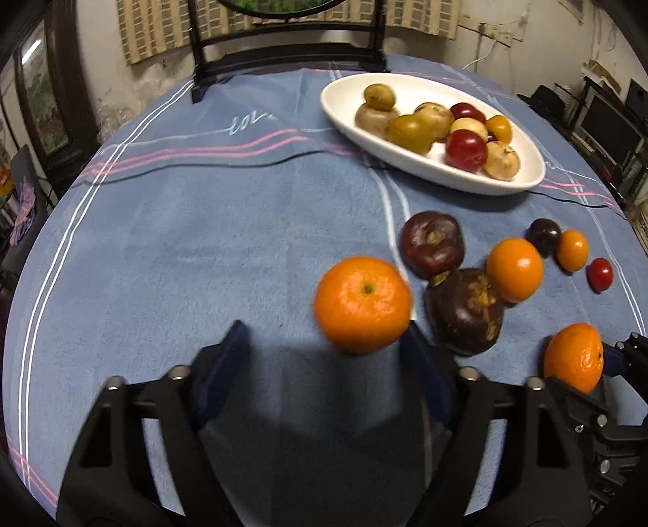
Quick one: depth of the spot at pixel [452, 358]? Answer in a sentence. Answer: It's about 0.081 metres away.
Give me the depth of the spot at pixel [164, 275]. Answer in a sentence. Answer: I'd say 0.136 metres.
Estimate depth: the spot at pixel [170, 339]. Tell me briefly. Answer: Roughly 0.114 metres.
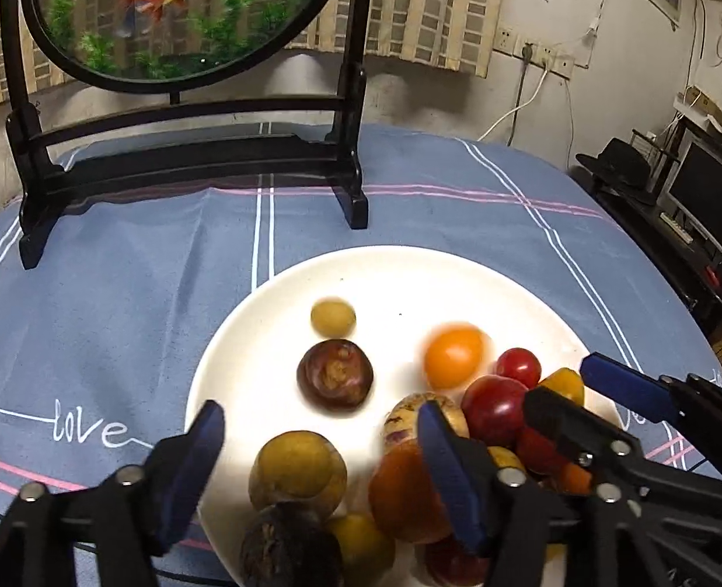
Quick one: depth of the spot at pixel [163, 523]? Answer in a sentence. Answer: It's about 0.057 metres away.
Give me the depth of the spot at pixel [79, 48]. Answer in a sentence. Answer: I'd say 0.191 metres.
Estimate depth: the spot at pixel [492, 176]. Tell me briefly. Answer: Roughly 0.449 metres.
